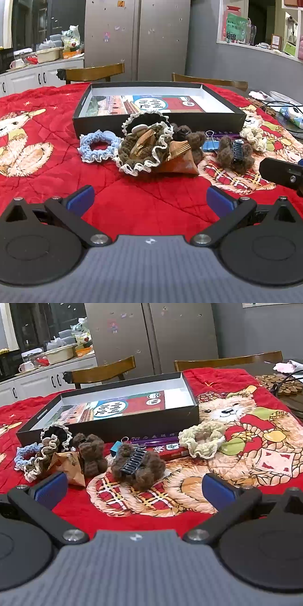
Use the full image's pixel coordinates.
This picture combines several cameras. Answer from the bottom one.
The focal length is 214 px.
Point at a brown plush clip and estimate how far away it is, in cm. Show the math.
Location: (92, 454)
Edge pixels: (78, 457), (104, 449)
Apparent size = √((104 - 78)² + (457 - 449)²) = 27 px
True size ≈ 3.5 cm
Depth = focal length × true size / apparent size = 214 × 3.5 / 27 = 27.7 cm
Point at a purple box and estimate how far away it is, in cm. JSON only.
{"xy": [156, 439], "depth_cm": 29.8}
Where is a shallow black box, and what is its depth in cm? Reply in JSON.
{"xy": [110, 426], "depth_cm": 31.6}
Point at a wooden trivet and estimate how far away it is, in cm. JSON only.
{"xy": [290, 387], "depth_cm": 40.9}
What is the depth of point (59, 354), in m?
1.863
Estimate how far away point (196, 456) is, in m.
0.255
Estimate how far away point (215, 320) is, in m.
1.485
